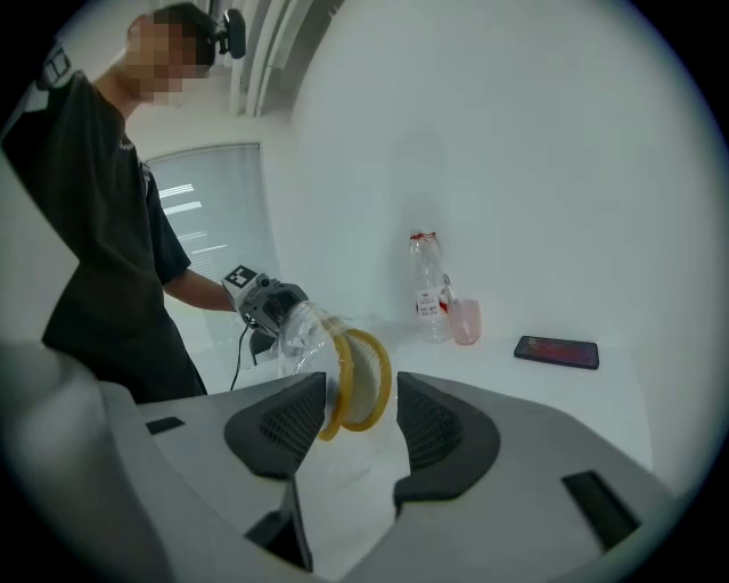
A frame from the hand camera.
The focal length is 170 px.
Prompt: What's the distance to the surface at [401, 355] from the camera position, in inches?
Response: That's 16.5 in.

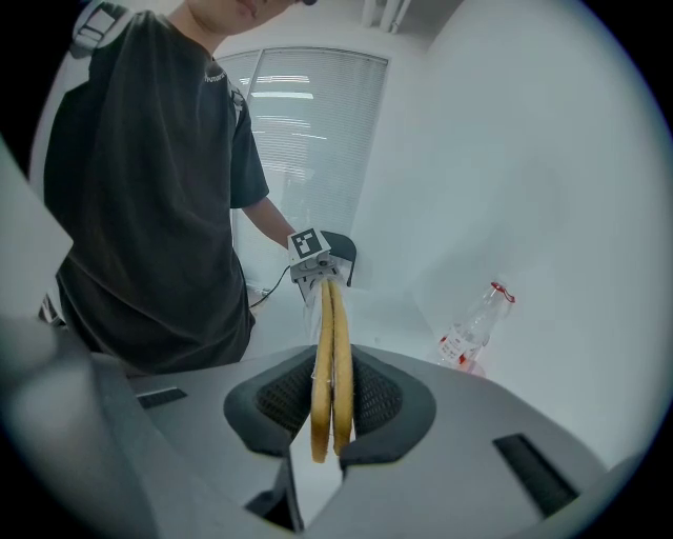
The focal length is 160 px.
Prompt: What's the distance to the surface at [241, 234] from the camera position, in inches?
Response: That's 60.6 in.

